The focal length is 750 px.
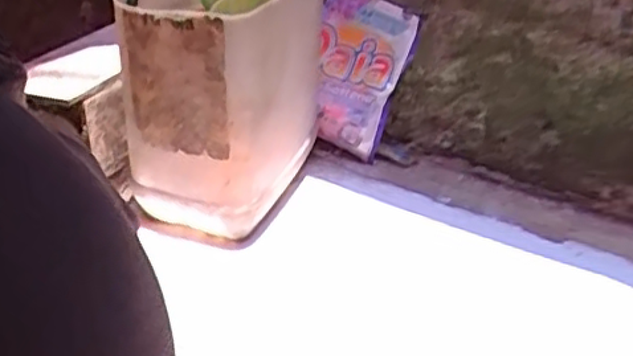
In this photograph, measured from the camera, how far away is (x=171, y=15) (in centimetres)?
47.3

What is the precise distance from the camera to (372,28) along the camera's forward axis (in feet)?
2.070

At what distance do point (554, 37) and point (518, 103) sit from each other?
0.218 ft

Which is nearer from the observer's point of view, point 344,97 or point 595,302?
point 595,302

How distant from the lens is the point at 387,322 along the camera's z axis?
744 mm

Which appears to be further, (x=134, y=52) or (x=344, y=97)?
(x=344, y=97)

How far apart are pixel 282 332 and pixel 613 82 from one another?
0.423m

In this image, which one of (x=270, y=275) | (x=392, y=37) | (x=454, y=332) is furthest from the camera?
(x=270, y=275)

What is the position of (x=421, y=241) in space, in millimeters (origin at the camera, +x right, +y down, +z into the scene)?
(89, 54, 651)

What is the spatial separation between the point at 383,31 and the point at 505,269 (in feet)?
0.712

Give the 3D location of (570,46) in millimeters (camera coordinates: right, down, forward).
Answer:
(191, -99, 582)

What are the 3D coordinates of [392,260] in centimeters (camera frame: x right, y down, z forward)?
(6.8, 7.4, 69.2)

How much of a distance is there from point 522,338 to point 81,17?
1.777 feet

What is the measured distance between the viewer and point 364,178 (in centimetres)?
66.4

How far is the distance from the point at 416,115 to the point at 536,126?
0.339 feet

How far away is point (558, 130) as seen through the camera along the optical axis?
625 mm

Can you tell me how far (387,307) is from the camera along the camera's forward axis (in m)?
0.731

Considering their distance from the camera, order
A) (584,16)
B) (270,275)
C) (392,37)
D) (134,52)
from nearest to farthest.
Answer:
1. (134,52)
2. (584,16)
3. (392,37)
4. (270,275)

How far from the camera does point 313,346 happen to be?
80.3 centimetres

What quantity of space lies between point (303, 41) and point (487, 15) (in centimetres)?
14.5

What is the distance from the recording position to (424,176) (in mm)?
699

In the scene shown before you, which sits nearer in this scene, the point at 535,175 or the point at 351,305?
the point at 535,175

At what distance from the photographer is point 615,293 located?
1.884ft
